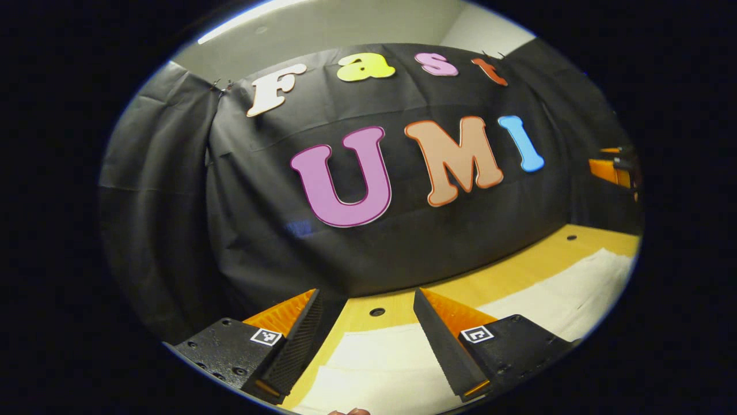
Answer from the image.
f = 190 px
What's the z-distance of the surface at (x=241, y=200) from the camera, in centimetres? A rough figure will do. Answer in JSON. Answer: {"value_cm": 57}
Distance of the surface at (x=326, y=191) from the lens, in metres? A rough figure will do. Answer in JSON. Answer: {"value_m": 0.59}
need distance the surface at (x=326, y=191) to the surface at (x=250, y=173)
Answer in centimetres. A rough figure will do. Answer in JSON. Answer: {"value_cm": 31}
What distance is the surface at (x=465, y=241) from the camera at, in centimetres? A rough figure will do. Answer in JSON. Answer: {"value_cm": 55}
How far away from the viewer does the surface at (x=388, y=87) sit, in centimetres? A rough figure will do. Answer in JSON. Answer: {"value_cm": 52}
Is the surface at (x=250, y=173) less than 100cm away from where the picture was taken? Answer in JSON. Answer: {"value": true}
